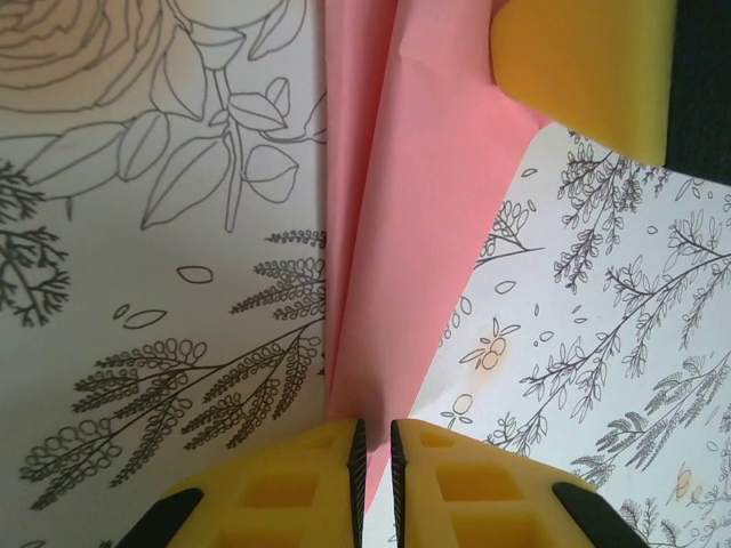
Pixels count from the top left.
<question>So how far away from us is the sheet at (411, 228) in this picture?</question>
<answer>88 millimetres</answer>
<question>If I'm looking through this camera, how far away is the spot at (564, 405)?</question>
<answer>132 millimetres</answer>
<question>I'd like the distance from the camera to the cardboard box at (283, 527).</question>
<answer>Cardboard box not found</answer>
